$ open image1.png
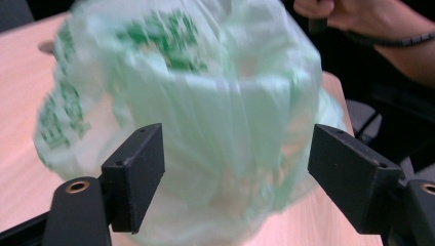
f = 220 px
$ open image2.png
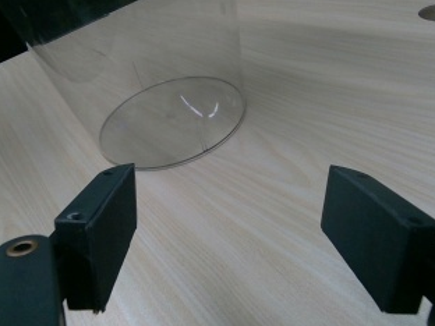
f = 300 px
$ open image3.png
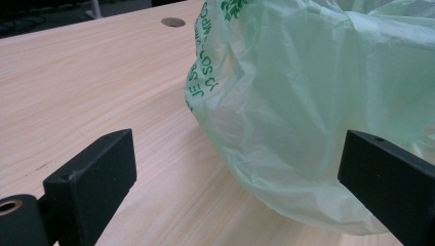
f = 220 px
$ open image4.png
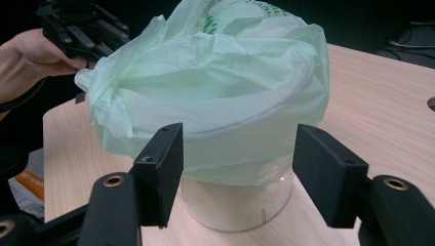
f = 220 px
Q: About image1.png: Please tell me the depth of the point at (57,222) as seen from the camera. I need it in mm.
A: 49 mm from the camera.
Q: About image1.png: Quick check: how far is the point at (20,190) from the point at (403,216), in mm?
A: They're about 273 mm apart.
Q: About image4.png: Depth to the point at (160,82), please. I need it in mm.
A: Depth: 166 mm.
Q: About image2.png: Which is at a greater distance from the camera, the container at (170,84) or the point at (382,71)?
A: The point at (382,71) is the farther one.
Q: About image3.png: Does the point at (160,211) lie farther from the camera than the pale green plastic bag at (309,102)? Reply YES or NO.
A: YES.
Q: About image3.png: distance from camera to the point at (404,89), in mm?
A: The point at (404,89) sits about 115 mm away.
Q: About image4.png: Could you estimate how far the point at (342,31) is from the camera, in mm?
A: Its depth is about 1372 mm.
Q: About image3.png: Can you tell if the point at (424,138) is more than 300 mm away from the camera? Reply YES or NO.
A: NO.
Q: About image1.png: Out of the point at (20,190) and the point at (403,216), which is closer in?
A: The point at (403,216) is closest.
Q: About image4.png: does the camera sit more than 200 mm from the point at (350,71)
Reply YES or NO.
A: YES.
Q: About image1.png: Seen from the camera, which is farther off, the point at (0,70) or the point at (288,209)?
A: The point at (0,70) is deeper.
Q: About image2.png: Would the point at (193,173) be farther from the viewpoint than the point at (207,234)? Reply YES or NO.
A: YES.
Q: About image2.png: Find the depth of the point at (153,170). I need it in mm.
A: 234 mm, roughly.
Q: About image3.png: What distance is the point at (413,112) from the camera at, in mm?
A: Estimated at 122 mm.
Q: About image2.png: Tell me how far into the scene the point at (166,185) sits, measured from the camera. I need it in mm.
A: Close to 219 mm.
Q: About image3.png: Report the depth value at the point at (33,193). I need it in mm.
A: That's 182 mm.
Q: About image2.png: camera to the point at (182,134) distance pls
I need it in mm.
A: Roughly 217 mm.
